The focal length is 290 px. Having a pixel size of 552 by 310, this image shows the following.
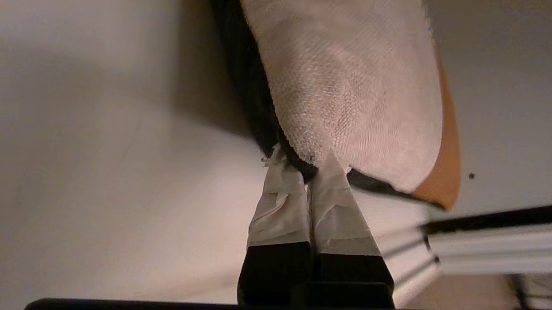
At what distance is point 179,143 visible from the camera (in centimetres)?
18.8

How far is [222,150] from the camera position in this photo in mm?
213

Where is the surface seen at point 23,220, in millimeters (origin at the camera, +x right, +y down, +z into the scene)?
(-113, 30, 126)

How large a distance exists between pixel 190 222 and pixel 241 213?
0.144 feet

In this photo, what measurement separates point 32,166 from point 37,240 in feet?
0.11

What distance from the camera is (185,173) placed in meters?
0.19

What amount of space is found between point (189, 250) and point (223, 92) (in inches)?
4.57

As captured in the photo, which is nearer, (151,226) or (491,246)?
(151,226)

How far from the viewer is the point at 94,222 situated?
0.15 m

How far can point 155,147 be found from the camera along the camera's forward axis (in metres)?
0.18

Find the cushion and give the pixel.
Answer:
[348, 86]

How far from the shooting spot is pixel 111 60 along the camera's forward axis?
0.17 meters

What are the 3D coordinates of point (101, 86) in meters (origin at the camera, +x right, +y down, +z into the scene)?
(-0.098, -0.039, 0.159)

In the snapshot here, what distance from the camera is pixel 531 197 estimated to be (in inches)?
18.99

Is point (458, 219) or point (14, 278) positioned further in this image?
point (458, 219)

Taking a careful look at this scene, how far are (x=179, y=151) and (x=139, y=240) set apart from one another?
0.06m

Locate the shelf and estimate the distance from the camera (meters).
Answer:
(123, 174), 0.161 meters

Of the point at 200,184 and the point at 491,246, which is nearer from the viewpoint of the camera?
the point at 200,184

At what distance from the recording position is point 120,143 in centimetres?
16.2
